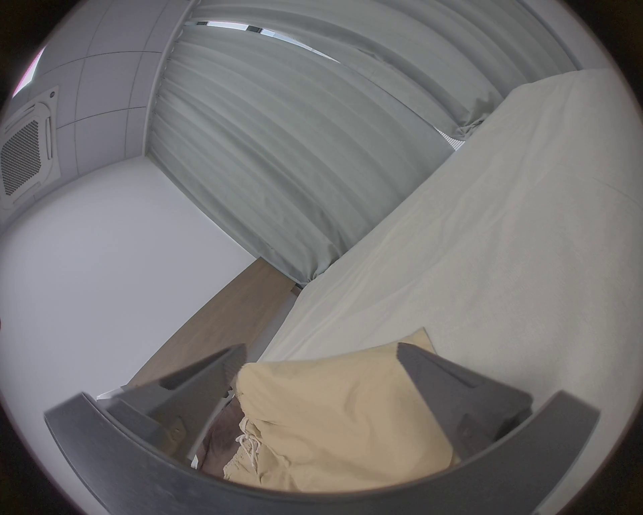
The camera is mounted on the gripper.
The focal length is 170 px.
whether the point at (381, 107) is farther from the viewer than the point at (180, 327)
True or false? false
Give the depth of the point at (441, 266) relative to the camera. approximately 28.2cm
Between the point at (300, 303) and the point at (321, 106), which is nearer the lens? the point at (321, 106)
How far from the point at (284, 153) is the point at (344, 330)? approximately 102.2cm
Give the depth of the point at (344, 330) relative to the camera. approximately 42.4cm
Let me know the depth of the point at (284, 153). approximately 95.5cm
Measure how far the point at (381, 107) and the point at (441, 266) are from each other. approximately 84.9cm
